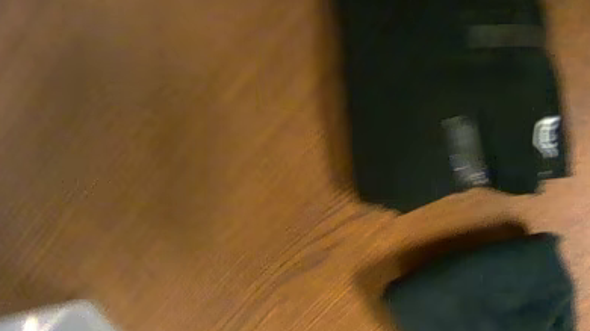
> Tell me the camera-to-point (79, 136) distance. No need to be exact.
42 centimetres, roughly.
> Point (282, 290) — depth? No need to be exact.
37 centimetres from the camera.
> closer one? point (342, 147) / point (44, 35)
Looks like point (342, 147).
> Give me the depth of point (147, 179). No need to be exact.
Looks like 40 centimetres.
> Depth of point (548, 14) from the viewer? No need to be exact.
Point (548, 14) sits about 31 centimetres away.
